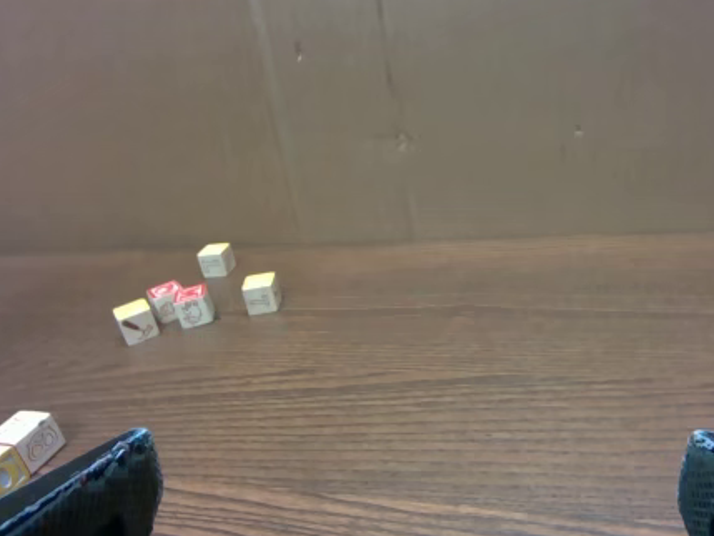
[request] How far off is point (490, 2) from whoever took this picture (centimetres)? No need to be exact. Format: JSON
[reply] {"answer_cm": 51}
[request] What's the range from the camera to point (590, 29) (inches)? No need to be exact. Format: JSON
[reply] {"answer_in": 19}
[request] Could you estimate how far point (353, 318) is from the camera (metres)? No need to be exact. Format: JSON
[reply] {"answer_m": 0.51}
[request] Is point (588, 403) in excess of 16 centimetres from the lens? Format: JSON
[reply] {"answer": true}
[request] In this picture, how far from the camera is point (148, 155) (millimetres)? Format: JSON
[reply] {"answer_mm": 737}
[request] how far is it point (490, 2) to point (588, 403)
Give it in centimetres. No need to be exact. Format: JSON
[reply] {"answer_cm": 39}
